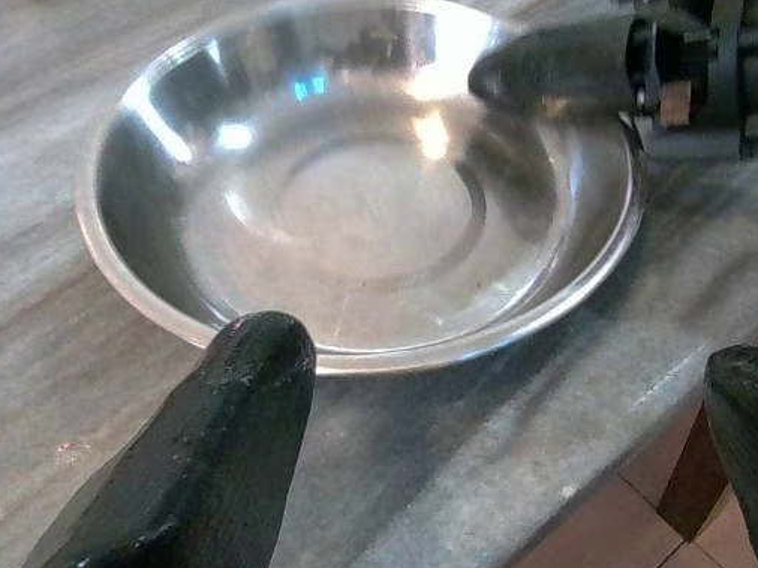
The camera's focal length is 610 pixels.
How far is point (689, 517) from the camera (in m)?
0.777
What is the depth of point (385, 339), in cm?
18.4
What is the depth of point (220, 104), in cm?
22.0
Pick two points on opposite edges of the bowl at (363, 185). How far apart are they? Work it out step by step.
Physical size ≈ 16.1 cm
Edge pixels: (80, 185), (634, 185)
Apparent size = 634 - 80 = 554 px
